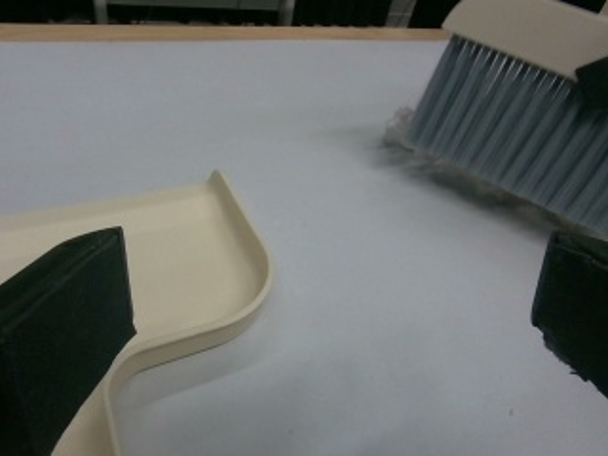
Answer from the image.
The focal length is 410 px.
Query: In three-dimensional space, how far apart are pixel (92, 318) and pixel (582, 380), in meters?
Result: 0.210 m
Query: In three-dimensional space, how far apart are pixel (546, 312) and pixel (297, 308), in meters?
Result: 0.120 m
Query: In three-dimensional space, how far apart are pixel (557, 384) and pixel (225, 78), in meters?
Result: 0.311 m
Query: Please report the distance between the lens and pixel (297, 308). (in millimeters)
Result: 189 mm
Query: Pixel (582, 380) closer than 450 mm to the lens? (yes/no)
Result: Yes
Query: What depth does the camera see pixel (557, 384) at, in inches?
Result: 7.3 in
